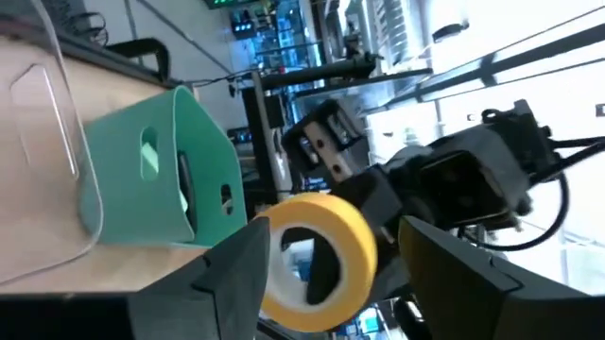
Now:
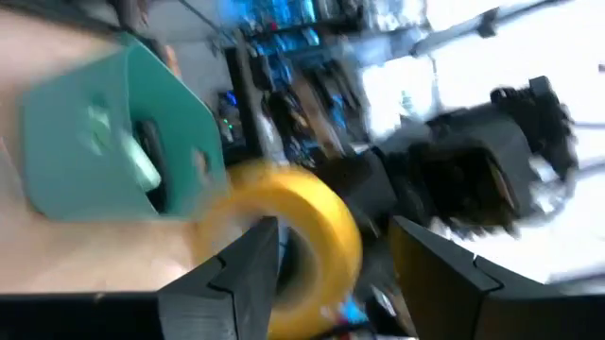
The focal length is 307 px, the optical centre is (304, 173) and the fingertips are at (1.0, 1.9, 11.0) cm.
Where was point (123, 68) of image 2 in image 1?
[171, 107]
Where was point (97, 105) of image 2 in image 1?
[149, 138]
